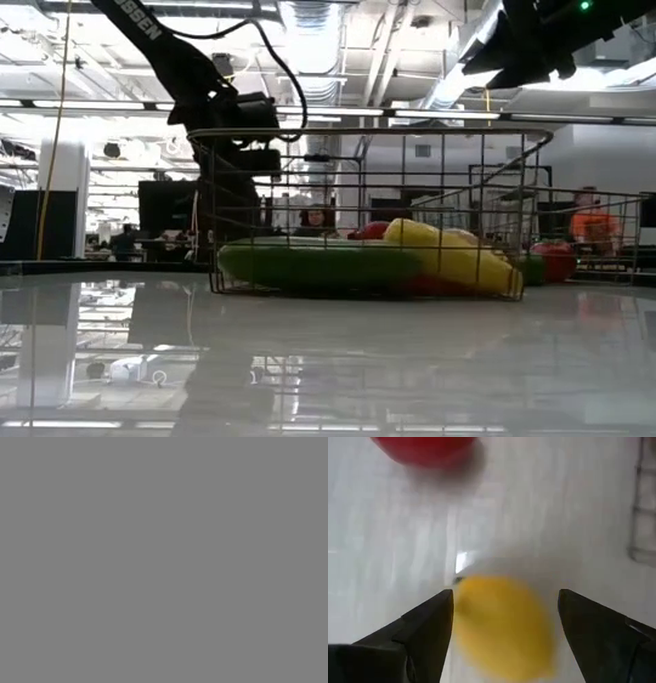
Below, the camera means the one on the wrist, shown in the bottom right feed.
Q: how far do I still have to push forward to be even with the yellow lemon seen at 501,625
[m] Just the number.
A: 0.012
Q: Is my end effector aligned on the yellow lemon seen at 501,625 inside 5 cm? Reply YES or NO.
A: YES
